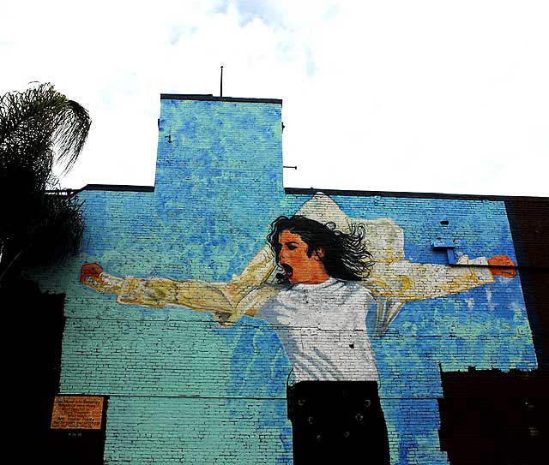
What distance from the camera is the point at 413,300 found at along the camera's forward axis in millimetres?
12516

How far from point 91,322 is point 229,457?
13.1 feet

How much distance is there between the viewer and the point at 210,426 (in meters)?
11.1

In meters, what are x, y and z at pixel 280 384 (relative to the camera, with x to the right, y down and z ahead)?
(0.13, 3.19, 11.54)

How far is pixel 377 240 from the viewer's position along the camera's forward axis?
42.7 feet

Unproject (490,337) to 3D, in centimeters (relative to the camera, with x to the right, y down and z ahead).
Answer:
(480, 235, 1229)

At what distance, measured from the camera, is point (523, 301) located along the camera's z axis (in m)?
12.7

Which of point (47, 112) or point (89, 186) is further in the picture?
point (89, 186)

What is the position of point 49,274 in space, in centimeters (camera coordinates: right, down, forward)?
(-490, 92, 1204)

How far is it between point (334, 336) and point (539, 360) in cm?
459

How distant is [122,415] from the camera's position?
436 inches

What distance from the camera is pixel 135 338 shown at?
11.6 meters

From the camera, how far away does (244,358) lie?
11.7 m

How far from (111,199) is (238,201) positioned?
2.92m

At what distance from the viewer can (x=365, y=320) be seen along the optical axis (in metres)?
12.2

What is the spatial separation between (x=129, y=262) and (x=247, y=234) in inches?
107

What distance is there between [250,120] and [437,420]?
8.14m

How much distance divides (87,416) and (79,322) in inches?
75.9

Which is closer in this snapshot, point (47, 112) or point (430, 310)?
point (47, 112)

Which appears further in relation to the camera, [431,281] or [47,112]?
[431,281]

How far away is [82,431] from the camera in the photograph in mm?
10922
